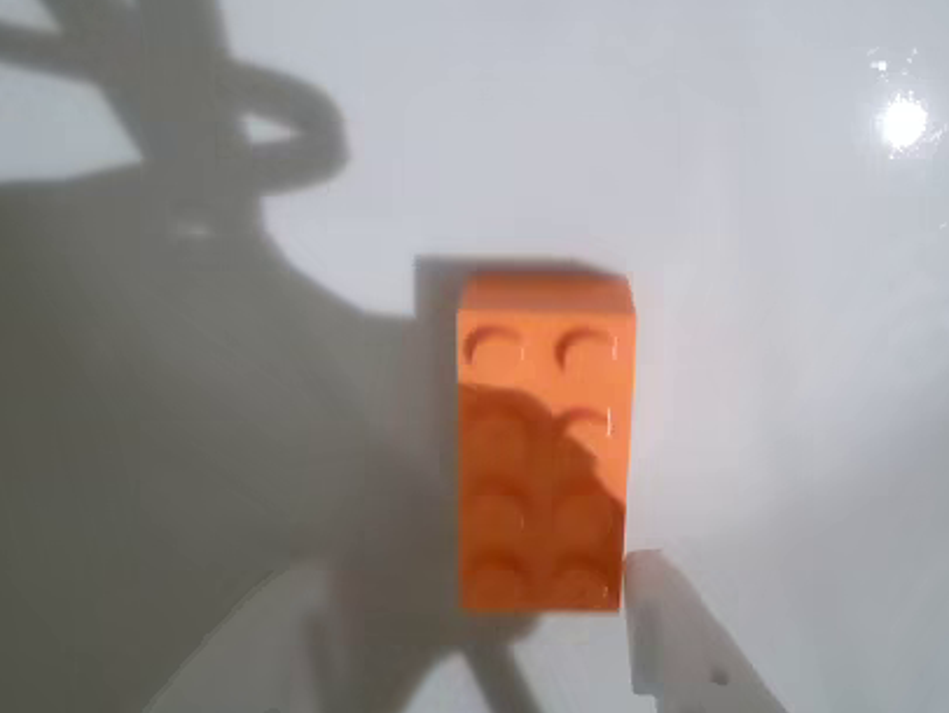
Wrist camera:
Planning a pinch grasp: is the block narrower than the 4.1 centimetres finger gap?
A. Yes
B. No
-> A
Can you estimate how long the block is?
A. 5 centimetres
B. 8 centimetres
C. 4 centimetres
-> C
